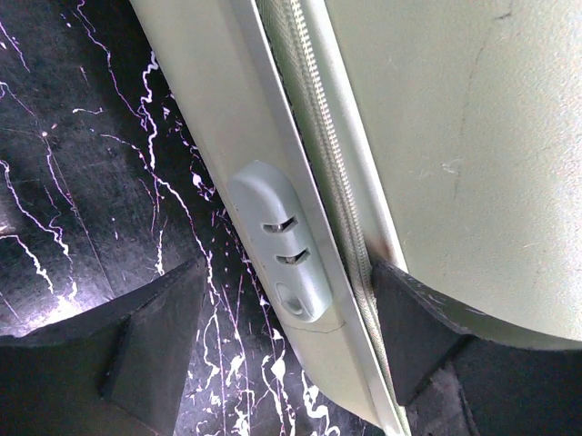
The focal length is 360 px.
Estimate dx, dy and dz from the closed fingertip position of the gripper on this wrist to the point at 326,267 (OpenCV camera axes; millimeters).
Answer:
(17, 0, 1)

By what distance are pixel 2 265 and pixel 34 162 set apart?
0.046 m

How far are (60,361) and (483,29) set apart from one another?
0.122 metres

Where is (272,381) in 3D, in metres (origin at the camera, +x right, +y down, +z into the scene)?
(-0.016, 0.127, 0.280)

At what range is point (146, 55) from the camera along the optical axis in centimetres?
18.6

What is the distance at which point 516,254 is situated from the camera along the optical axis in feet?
0.387

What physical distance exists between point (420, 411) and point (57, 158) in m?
0.175

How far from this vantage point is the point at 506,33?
0.093 meters

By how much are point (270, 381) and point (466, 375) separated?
0.771 ft

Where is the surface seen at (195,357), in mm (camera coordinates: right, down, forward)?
(-61, 86, 223)

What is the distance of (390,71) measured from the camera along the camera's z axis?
11.0cm

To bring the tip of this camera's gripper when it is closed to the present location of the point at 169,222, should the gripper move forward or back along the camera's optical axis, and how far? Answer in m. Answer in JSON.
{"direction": "forward", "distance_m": 0.054}

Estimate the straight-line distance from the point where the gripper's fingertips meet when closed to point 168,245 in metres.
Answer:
0.088

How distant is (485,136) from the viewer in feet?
0.351

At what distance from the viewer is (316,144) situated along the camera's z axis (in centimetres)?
12.2

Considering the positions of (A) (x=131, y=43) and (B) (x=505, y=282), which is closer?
(B) (x=505, y=282)

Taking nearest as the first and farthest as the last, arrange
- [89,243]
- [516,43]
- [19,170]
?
[516,43] < [19,170] < [89,243]

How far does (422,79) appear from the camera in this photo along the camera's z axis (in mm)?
107

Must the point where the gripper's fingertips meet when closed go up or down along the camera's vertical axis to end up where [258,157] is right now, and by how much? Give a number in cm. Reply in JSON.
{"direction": "up", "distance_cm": 4.5}

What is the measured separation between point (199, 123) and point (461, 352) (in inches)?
5.53

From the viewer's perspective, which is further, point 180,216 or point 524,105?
point 180,216

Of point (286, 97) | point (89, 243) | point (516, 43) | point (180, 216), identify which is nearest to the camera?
point (516, 43)

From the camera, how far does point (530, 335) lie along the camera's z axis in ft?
0.235

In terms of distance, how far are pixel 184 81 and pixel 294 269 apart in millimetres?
95

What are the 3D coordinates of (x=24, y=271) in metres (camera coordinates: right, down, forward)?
(-0.117, 0.022, 0.153)

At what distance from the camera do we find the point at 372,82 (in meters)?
0.114

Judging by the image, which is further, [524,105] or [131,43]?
[131,43]
